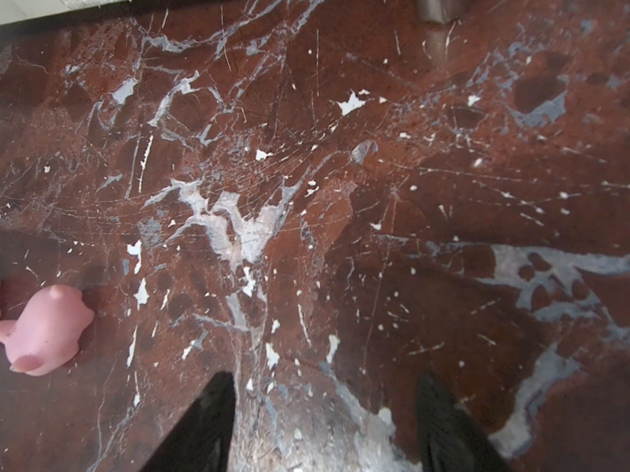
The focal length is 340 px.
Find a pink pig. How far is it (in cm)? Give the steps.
Pixel: (38, 336)
Edges: (27, 302), (66, 362)
Size in the image = sqrt((66 - 27)**2 + (362 - 302)**2) = 72 px
Physical size ~ 3.5 cm
Depth = focal length * physical size / size in the image = 340 * 3.5 / 72 = 16.5 cm
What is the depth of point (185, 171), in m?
0.19
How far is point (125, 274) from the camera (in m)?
0.19
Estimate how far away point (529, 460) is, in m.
0.11
